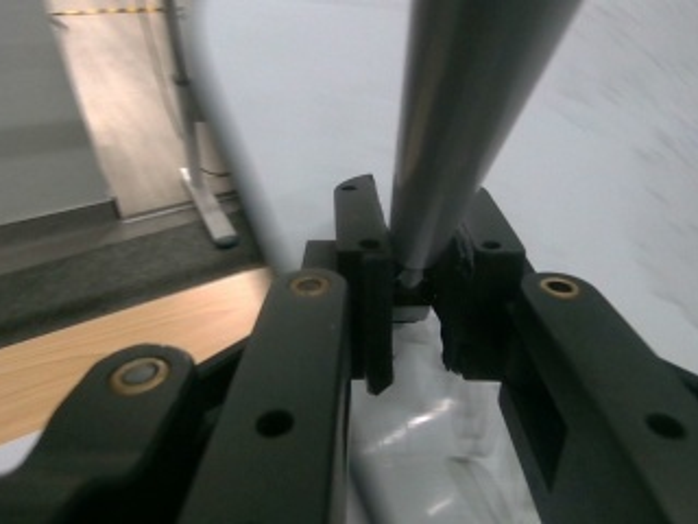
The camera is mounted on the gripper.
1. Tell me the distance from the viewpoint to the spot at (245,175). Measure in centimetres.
11.9 cm
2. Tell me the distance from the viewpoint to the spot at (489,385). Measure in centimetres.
12.9 cm
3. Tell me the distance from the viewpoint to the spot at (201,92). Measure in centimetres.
12.2 cm
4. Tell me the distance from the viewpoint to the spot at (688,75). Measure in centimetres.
21.3 cm
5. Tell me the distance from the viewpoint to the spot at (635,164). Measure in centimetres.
18.0 cm
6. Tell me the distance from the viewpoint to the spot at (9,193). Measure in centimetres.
131.6 cm
